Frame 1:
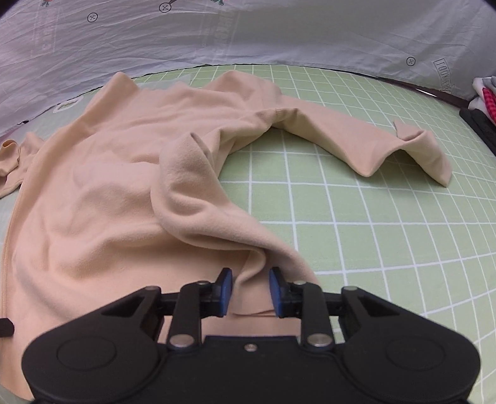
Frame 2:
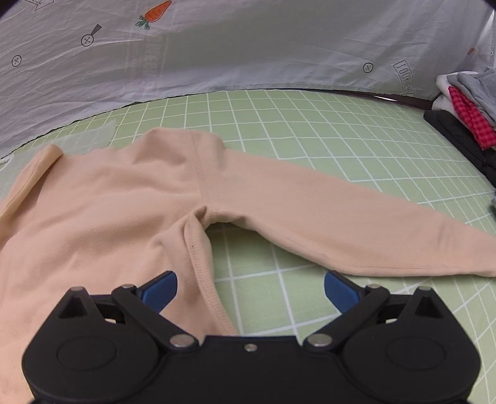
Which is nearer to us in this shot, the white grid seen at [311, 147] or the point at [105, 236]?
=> The point at [105, 236].
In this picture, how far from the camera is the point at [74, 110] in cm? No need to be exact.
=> 37 cm.
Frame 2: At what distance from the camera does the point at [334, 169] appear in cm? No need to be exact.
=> 28 cm.
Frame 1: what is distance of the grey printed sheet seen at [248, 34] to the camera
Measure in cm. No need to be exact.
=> 43 cm.
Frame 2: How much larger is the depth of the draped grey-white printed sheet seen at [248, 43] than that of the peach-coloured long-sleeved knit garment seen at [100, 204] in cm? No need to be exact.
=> 17 cm.
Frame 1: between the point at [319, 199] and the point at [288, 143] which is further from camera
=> The point at [288, 143].
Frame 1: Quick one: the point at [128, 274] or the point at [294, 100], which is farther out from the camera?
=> The point at [294, 100].
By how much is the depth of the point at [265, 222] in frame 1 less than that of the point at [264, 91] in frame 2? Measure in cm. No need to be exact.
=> 24 cm.
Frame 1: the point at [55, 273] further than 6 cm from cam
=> Yes.
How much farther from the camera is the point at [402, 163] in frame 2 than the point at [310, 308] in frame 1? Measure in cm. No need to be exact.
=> 23 cm.
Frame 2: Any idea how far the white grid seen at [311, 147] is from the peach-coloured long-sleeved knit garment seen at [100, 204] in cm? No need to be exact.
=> 27 cm.
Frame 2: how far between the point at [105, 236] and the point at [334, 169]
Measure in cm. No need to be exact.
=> 27 cm.
